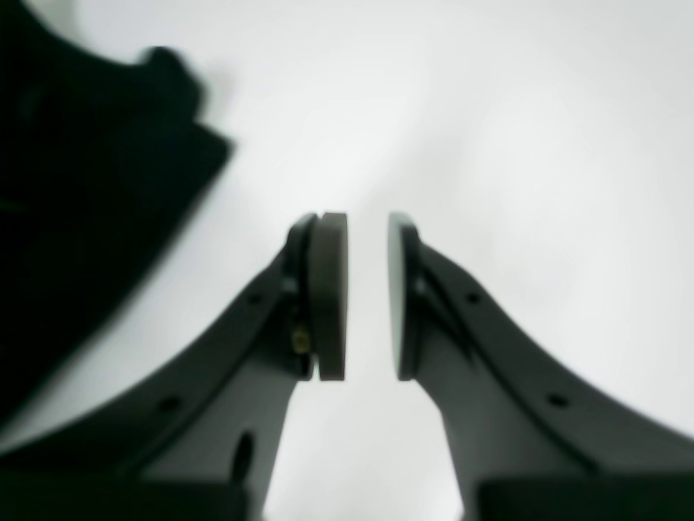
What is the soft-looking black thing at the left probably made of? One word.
Fabric
What's the spatial distance between pixel 222,353 and the spot at pixel 9,218, in cm? Leave out the unit.
23.4
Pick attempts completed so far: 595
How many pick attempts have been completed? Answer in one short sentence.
So far, 595 pick attempts have been completed.
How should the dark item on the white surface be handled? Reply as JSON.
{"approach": "open the fingers wider and pinch a raised fold or edge", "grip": "gentle but firm", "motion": "lift slowly"}
So how far away from us is the spot at pixel 9,218 in this picture, in cm? Leave out the unit.
22.8
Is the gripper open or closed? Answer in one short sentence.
The gripper is partly open, with a narrow gap between its fingers.
Distance of pixel 222,353 from the lens, in cm? Leave out the unit.
6.9
What's the range from the camera to pixel 105,186, in cm? Leave out the unit.
23.9
